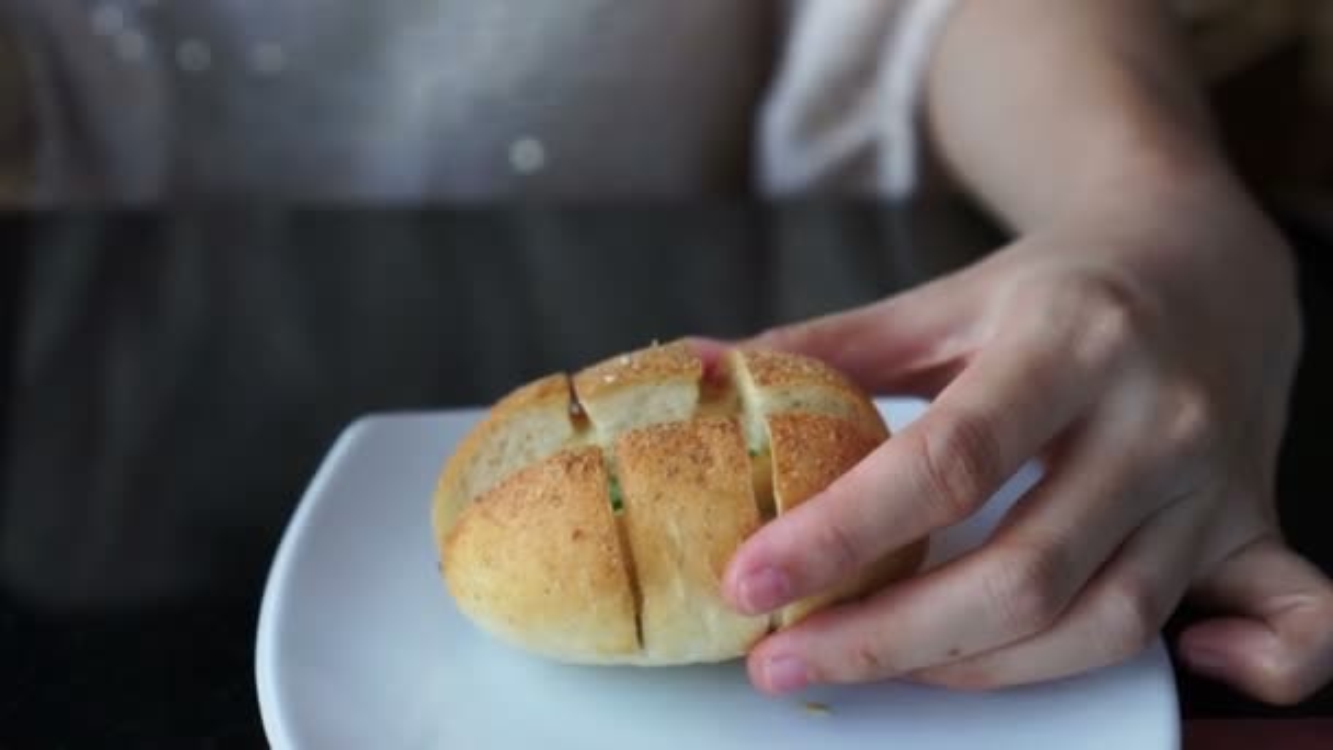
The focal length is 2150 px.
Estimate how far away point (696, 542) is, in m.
0.417
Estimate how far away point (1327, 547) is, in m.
0.489
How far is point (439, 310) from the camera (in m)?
0.618
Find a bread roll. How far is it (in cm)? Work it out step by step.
Pixel: (643, 501)
Opposite edges: (441, 566), (884, 426)
Size in pixels = √((884 - 441)² + (566 - 426)²) = 465 px
True size ≈ 9.2 cm
Distance from the camera = focal length · true size / size in pixels = 2150 · 9.2 / 465 = 42.5 cm
